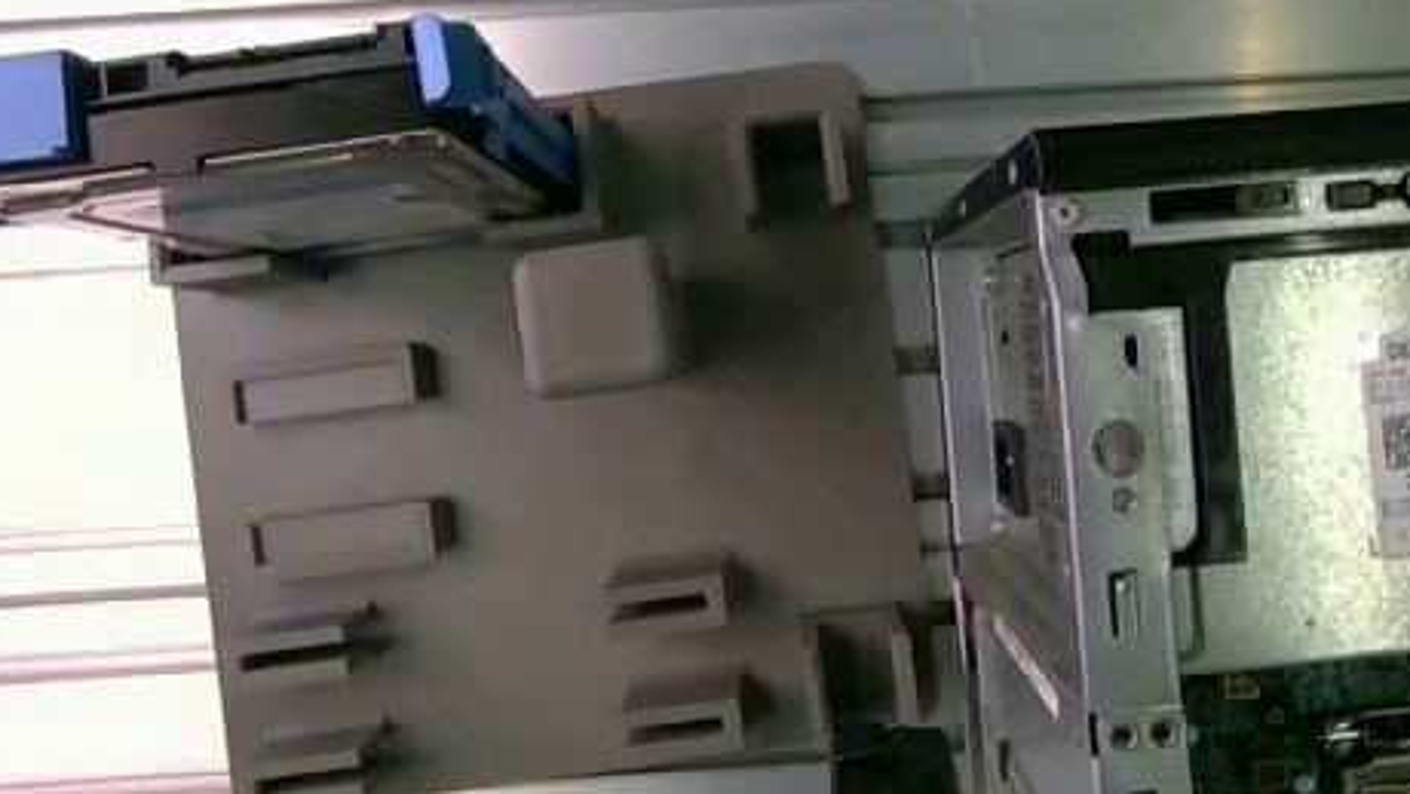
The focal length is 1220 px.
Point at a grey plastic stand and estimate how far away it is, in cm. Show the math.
Location: (482, 580)
Edge pixels: (196, 487), (899, 399)
Size in pixels = sqrt((899 - 196)**2 + (487 - 399)**2) = 708 px
Physical size ~ 21.6 cm
Depth = focal length * physical size / size in pixels = 1220 * 21.6 / 708 = 37.2 cm
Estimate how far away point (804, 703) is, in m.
0.369
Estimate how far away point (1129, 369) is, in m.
0.211
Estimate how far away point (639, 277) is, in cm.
23.6
